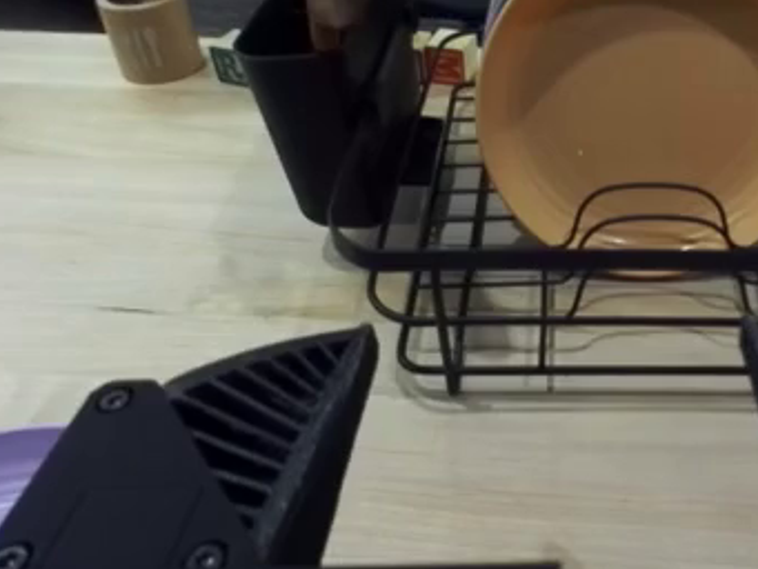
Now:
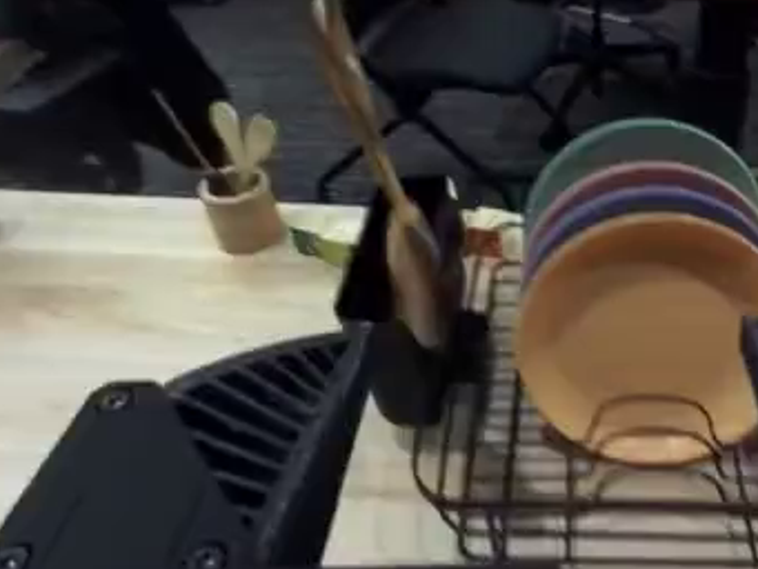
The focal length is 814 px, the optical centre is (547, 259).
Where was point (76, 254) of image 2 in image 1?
out of view
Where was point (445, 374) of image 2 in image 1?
[391, 168]
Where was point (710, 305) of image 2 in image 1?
[724, 65]
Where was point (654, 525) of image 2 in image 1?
[654, 343]
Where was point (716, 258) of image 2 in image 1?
out of view
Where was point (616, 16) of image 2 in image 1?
out of view
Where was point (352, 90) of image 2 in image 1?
out of view
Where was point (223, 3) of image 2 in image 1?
out of view
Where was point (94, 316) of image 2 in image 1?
out of view
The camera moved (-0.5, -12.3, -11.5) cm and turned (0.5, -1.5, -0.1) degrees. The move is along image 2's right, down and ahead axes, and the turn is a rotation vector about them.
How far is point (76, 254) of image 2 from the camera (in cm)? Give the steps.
Same point in image 1: out of view, so can't triangulate
Depth: about 73.7 cm
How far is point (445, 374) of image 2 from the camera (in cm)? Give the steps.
Same point in image 1: (391, 168)
Lens distortion: small
Without the rotation = (391, 168) rotated by (-0.5, 1.5, 0.1) degrees = (413, 175)
Disparity in y = 175 - 374 = -199 px
Pixels from centre = 175 - 259 = -84 px
Depth = (focal length * move down - pixels from centre * move ahead) / disparity = (814 * (-12.3) - (-84) * (-11.5)) / (-199) = (-10012.2 - 966) / (-199) = -10978.2 / (-199) = 55.2 cm
